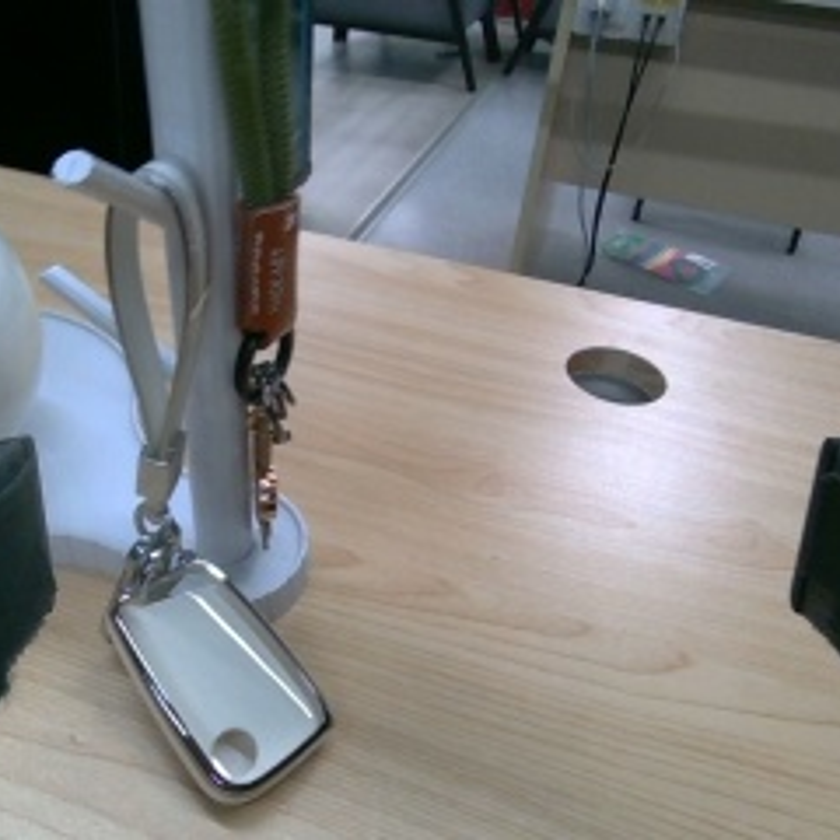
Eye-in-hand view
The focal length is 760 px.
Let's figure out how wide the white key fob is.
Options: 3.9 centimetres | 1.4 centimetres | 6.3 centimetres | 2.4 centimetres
3.9 centimetres
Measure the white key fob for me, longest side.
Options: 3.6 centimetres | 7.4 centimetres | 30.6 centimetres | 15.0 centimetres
7.4 centimetres
